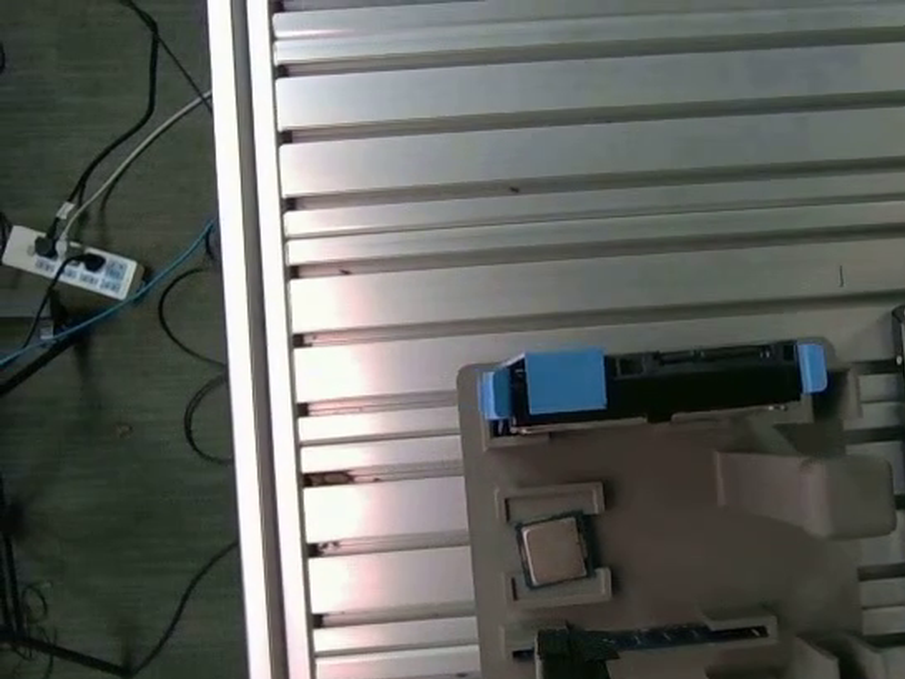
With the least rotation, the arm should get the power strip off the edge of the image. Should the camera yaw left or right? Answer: Right
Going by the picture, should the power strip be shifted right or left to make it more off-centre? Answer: Left
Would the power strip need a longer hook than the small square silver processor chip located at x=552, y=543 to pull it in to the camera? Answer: Yes
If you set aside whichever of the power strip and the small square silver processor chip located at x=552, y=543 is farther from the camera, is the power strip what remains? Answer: No
